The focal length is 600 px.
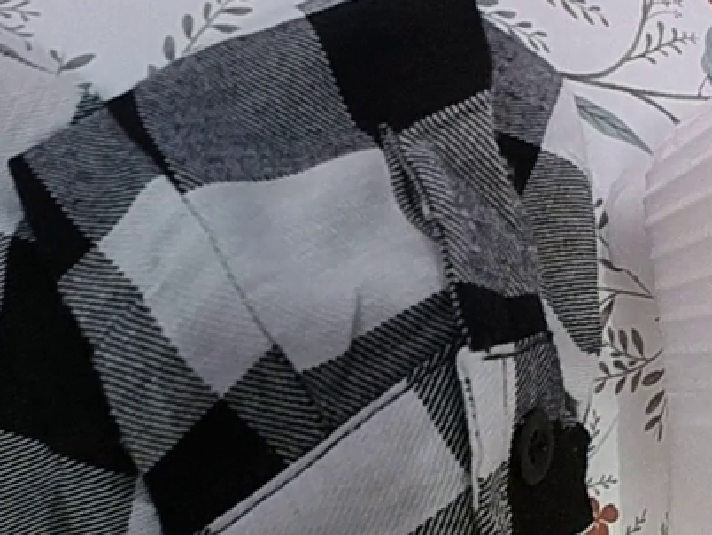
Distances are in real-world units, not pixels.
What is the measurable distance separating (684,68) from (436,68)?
0.12m

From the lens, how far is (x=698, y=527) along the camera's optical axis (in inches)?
4.36

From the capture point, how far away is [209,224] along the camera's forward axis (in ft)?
0.35

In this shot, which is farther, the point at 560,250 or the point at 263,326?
the point at 560,250

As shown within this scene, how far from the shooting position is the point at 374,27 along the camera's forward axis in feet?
0.39

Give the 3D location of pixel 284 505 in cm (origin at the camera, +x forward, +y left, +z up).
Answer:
(9.1, 1.1, -3.8)

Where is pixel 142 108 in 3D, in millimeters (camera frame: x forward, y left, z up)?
(113, 42, 32)

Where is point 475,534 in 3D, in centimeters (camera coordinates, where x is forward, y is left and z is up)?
(9.0, -2.0, -4.2)

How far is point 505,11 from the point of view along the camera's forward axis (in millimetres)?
163

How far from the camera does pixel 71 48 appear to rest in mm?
126

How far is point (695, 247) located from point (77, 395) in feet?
0.42

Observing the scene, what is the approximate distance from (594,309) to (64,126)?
126 mm

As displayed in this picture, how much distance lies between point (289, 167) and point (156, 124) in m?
0.03

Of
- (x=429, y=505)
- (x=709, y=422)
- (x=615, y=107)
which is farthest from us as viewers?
(x=615, y=107)

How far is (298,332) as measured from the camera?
10.3cm

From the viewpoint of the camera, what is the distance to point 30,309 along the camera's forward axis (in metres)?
0.10

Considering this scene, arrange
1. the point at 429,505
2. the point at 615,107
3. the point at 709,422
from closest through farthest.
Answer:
the point at 429,505, the point at 709,422, the point at 615,107

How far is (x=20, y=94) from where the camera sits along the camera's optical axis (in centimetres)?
11.9

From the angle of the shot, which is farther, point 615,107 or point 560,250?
point 615,107

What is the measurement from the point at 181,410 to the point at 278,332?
0.02 metres

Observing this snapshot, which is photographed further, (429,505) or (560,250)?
(560,250)

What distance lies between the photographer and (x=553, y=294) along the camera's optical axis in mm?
124
